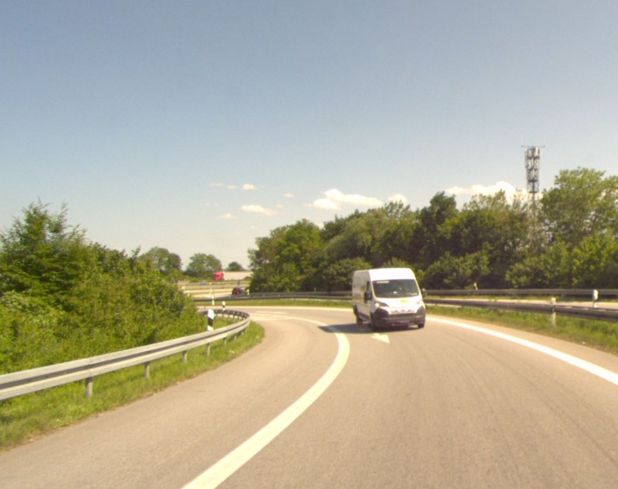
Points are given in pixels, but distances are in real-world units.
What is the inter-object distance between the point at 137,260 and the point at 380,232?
49370 mm

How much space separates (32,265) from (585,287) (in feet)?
97.8

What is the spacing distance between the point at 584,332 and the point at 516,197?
46001 millimetres

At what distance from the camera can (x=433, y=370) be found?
34.0 feet

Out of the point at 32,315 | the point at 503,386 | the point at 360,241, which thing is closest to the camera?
the point at 503,386

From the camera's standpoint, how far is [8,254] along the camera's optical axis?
17686 millimetres

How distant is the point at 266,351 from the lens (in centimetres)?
1790

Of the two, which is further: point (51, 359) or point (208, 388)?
point (51, 359)

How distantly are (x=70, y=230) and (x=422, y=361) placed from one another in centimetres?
1162

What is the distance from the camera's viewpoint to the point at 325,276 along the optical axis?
244ft

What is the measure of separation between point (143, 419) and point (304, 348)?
887 cm

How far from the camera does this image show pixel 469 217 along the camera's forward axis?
5538cm

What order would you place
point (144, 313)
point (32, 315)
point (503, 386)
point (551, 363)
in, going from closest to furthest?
point (503, 386) < point (551, 363) < point (32, 315) < point (144, 313)

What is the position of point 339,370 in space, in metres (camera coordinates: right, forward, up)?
(0.74, 11.71, -2.73)

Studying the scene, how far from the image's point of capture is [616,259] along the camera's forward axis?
3092 cm

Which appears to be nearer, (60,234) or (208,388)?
(208,388)

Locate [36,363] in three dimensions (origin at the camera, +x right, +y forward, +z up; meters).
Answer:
(-5.34, 13.48, -2.59)

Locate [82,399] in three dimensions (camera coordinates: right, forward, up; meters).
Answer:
(-3.86, 11.42, -2.92)

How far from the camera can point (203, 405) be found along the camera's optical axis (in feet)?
31.0

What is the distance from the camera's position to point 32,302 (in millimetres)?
16690

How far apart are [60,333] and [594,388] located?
14223 millimetres

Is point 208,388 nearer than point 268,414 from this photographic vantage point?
No

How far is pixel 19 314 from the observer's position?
16526 mm
